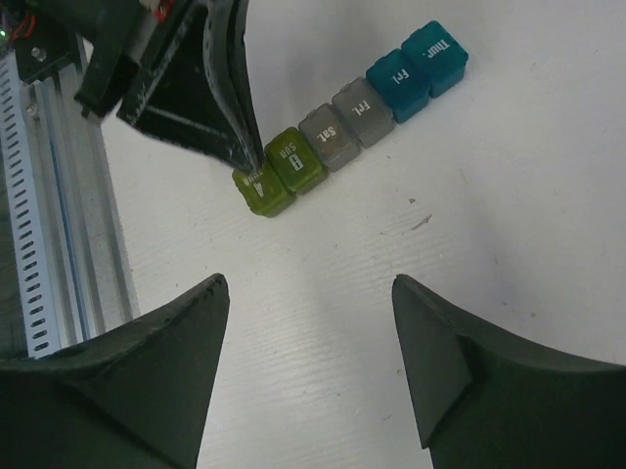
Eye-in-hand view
The camera sees the point at [547, 14] at a depth of 249 millimeters.
The estimated depth of the strip @ [347, 126] from the camera is 256 millimeters.
Seen from the camera, the point at [521, 350] lies at a depth of 77 millimeters.
In terms of distance to the camera, between the point at [466, 224] and the point at [231, 210] the larger belongs to the point at [231, 210].
The distance from the camera to the point at [508, 33] is 254 millimeters.
The 3D distance between the strip @ [347, 126] and the point at [466, 224] comes to 101 millimeters.
Seen from the camera, of the point at [151, 241] and the point at [567, 307] the further one is the point at [151, 241].
